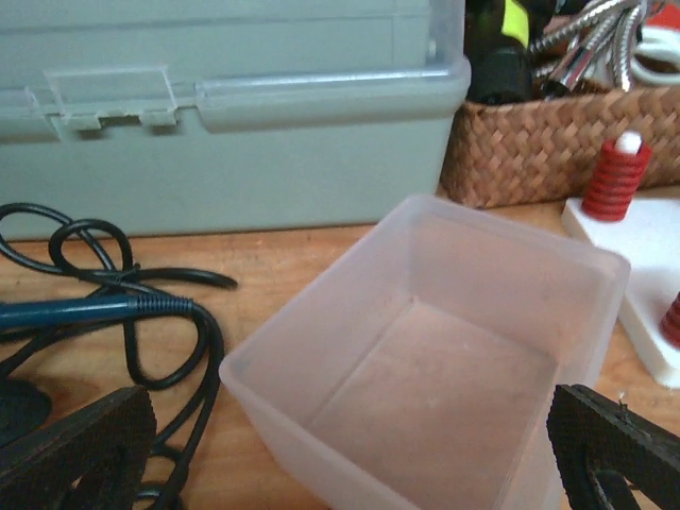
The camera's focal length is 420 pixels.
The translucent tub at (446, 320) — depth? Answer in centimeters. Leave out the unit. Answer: 25.0
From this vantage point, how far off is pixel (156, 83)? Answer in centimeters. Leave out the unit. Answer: 24.7
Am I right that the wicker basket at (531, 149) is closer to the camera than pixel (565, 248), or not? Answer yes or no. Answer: no
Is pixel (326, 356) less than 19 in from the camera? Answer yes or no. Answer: yes
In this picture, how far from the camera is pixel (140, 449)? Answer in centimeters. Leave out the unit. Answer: 9.1
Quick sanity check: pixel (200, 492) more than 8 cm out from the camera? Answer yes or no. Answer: yes
